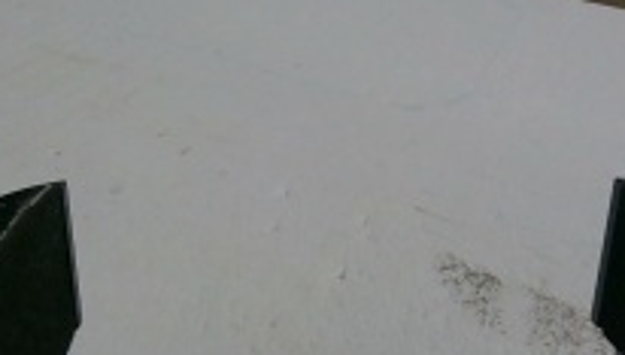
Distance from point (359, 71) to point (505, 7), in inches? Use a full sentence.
Going straight from point (505, 7) to point (359, 71) covers 5.4 inches.
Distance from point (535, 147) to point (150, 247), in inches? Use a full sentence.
Going straight from point (150, 247) to point (535, 147) covers 6.0 inches.
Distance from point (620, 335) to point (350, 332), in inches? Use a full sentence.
Going straight from point (350, 332) to point (620, 335) covers 3.0 inches.
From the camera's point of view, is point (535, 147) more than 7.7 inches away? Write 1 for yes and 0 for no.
1
